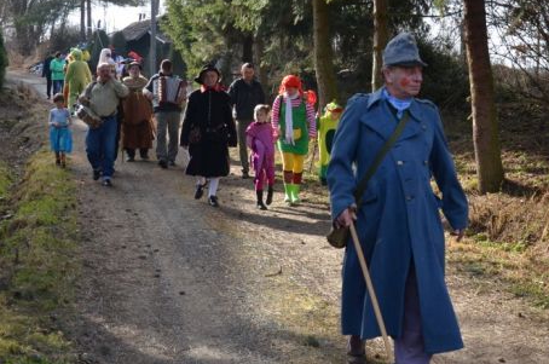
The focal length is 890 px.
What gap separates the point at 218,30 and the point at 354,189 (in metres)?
20.5

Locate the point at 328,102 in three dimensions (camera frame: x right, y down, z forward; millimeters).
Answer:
(1055, -1564, 17391)

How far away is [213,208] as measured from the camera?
12764mm

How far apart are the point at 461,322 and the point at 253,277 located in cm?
230

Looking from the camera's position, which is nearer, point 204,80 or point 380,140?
point 380,140

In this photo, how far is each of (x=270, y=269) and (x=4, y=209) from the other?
586cm

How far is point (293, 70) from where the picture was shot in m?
22.0

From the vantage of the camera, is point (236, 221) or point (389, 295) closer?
point (389, 295)

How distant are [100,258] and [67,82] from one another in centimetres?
941

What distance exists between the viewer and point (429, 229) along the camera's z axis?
5559 mm

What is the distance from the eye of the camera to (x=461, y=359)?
644 cm

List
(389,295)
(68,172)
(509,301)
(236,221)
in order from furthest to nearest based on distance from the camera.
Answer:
1. (68,172)
2. (236,221)
3. (509,301)
4. (389,295)

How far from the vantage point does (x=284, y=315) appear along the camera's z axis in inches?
297

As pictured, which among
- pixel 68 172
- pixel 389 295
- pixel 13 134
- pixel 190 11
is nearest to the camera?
pixel 389 295

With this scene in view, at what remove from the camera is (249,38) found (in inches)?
1015

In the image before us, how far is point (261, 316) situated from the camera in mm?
7497

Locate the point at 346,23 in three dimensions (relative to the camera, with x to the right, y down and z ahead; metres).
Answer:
(1.54, -3.40, 18.99)

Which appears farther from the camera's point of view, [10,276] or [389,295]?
[10,276]

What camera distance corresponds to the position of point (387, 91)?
18.9 ft

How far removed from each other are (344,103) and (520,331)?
13.8 metres

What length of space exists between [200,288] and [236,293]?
14.8 inches

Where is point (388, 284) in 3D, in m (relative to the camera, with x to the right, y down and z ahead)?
(0.72, 0.64, 5.55)

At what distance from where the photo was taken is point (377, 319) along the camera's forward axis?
5.50 m
